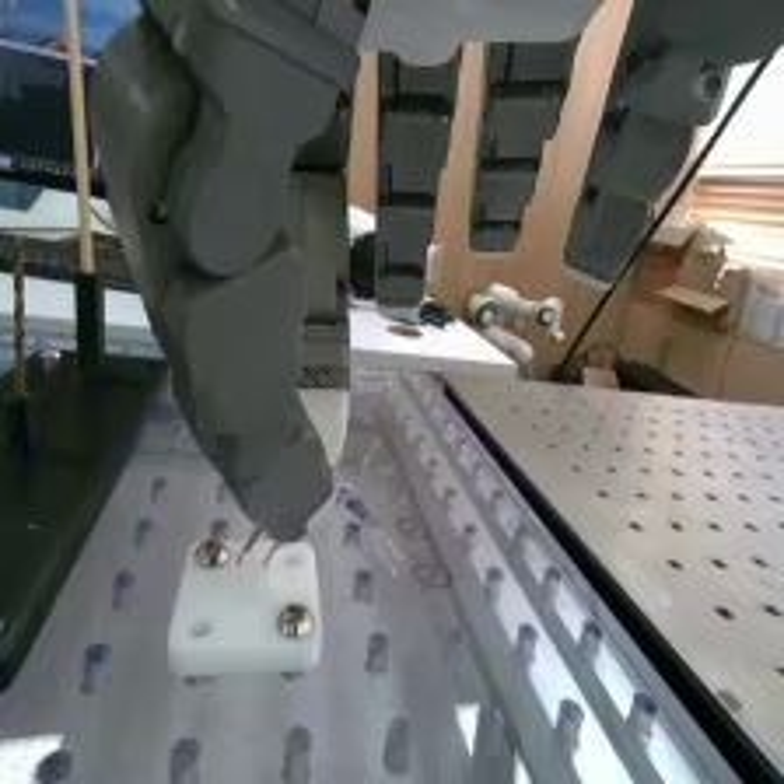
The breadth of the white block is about 0.038 m.
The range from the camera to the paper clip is 0.153 m.
